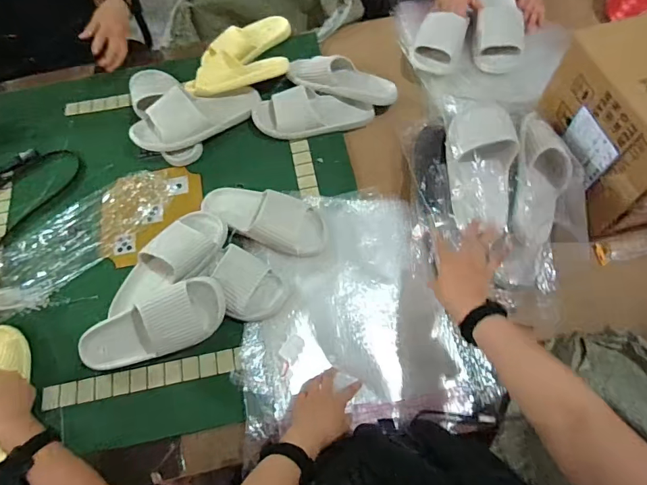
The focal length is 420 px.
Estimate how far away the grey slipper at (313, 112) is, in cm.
90.9
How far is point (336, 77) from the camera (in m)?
0.919
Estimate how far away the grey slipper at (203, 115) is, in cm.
92.1
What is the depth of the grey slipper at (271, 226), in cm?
81.4
